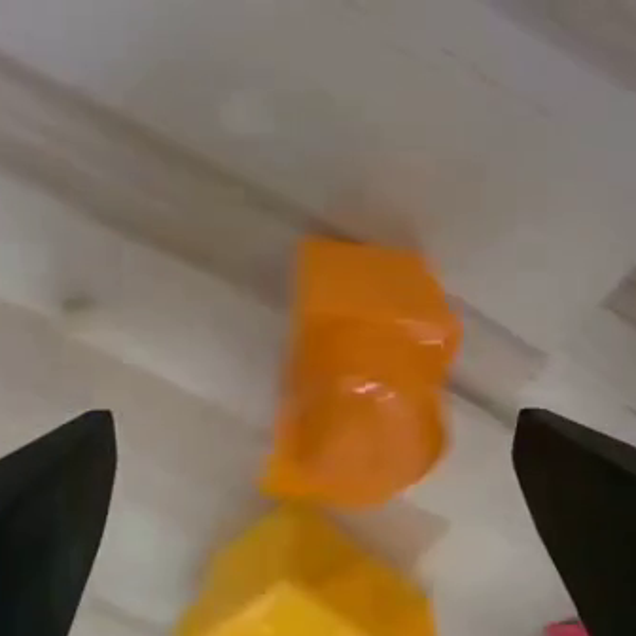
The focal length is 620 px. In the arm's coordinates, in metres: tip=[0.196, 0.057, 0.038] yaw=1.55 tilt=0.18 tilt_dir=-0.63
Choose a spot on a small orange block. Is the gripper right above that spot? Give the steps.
Small orange block: at (360, 387)
Spot straight below the gripper: (331, 440)
Error right in the image ≈ 0.005 m
Error up in the image ≈ 0.010 m
Image right, in the arm's axes = (cos(yaw), sin(yaw)) = (cos(1.55), sin(1.55)) = (0.021, 1.000)
Image up, in the arm's axes = (-sin(yaw), cos(yaw)) = (-1.000, 0.021)
Move = error right · image right + error up · image up = 0.005 · (0.021, 1.000) + 0.010 · (-1.000, 0.021) = (-0.010, 0.005) m
Goal = tip + move = (0.196, 0.057) + (-0.010, 0.005) = (0.186, 0.062) m
Length of the move = √((-0.010)² + 0.005²) = 0.011 m
Lined up (within 0.02 m)? 0.011 < 0.02, so yes
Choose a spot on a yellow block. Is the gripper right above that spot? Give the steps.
Yellow block: at (303, 616)
Spot straight below the gripper: (331, 440)
Error right in the image ≈ -0.003 m
Error up in the image ≈ -0.073 m
Image right, in the arm's axes = (cos(yaw), sin(yaw)) = (cos(1.55), sin(1.55)) = (0.021, 1.000)
Image up, in the arm's axes = (-sin(yaw), cos(yaw)) = (-1.000, 0.021)
Move = error right · image right + error up · image up = -0.003 · (0.021, 1.000) + (-0.073) · (-1.000, 0.021) = (0.073, -0.005) m
Goal = tip + move = (0.196, 0.057) + (0.073, -0.005) = (0.269, 0.052) m
Length of the move = √(0.073² + (-0.005)²) = 0.073 m
Lined up (within 0.02 m)? 0.073 ≥ 0.02, so no
